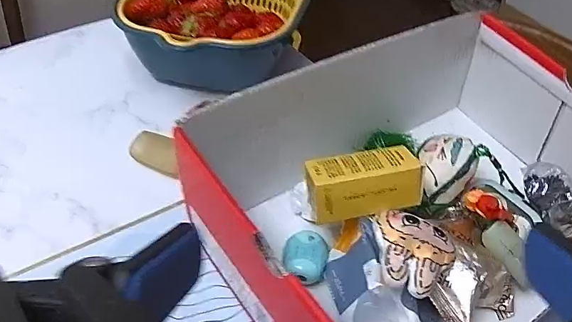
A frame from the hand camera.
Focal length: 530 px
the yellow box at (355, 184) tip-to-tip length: 3 in.
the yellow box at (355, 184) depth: 13 in.
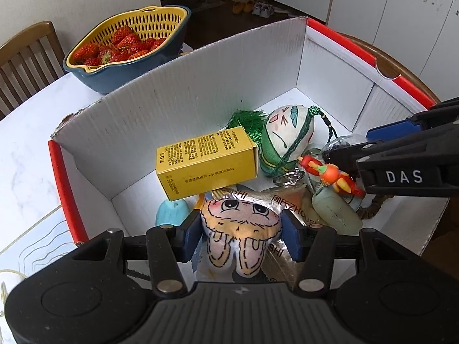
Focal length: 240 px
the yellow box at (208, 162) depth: 6 in.
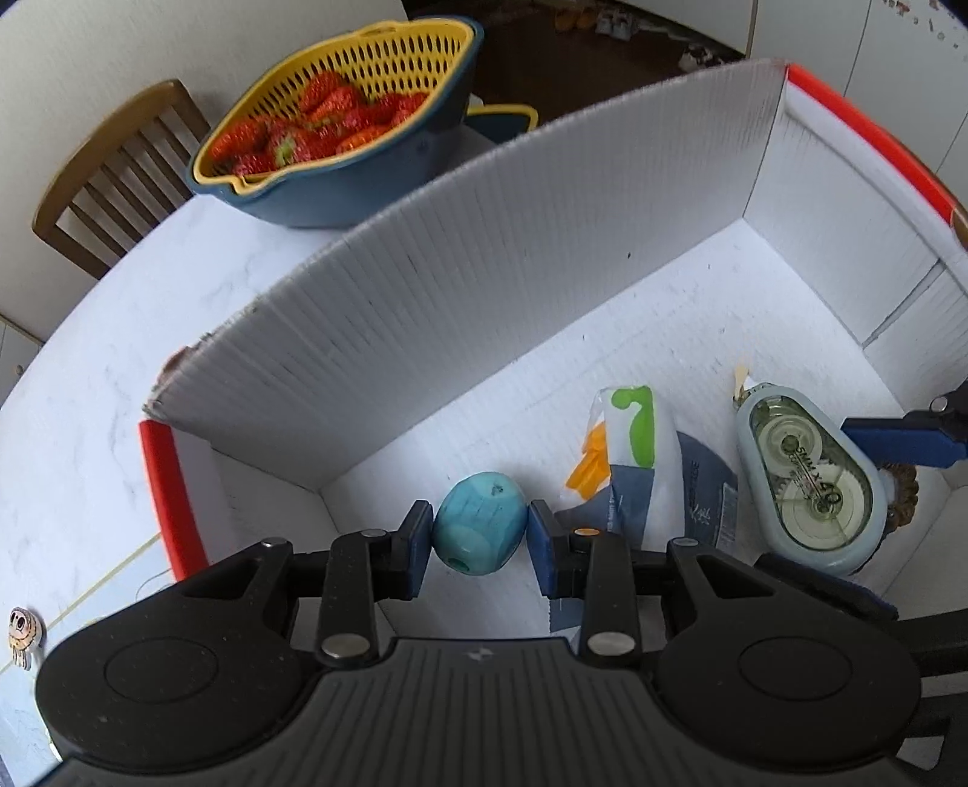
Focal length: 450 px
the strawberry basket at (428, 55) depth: 10 in.
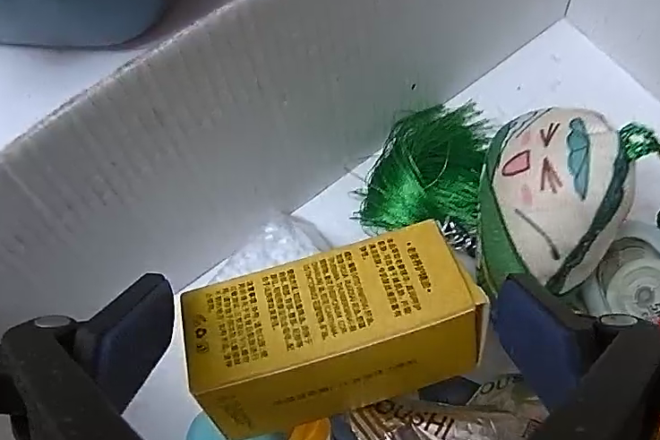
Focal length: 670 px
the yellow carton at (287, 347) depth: 6 in.
